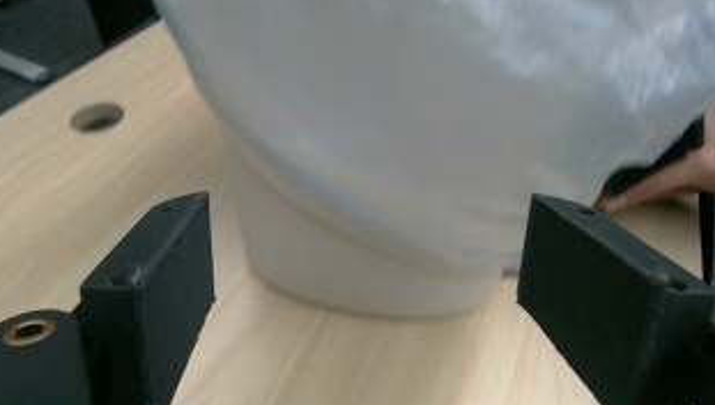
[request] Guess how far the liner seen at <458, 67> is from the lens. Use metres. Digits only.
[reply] 0.179
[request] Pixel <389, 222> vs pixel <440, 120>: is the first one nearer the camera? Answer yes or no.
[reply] No.
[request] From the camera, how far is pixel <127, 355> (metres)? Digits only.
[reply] 0.068
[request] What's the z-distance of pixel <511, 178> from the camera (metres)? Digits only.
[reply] 0.208
